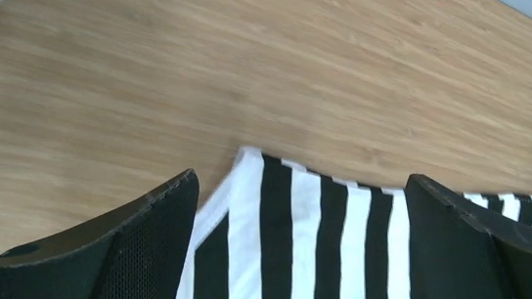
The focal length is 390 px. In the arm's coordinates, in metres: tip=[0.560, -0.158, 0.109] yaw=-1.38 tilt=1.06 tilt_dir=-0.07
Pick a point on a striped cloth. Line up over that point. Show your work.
Striped cloth: pixel (300, 277)
Going straight down, the gripper lands at: (245, 182)
Error right in the picture: about 0.037 m
Error up in the picture: about -0.059 m
Picture right, in the arm's axes = (cos(yaw), sin(yaw)) = (cos(-1.38), sin(-1.38)) = (0.190, -0.982)
Picture up, in the arm's axes = (-sin(yaw), cos(yaw)) = (0.982, 0.190)
Move = error right * picture right + error up * picture up = 0.037 * (0.190, -0.982) + (-0.059) * (0.982, 0.190) = (-0.051, -0.048) m
Goal = tip + move = (0.560, -0.158) + (-0.051, -0.048) = (0.509, -0.206) m
Distance to move = sqrt((-0.051)^2 + (-0.048)^2) = 0.070 m
Lined up to begin with (within 0.02 m)? 0.070 >= 0.02, so no
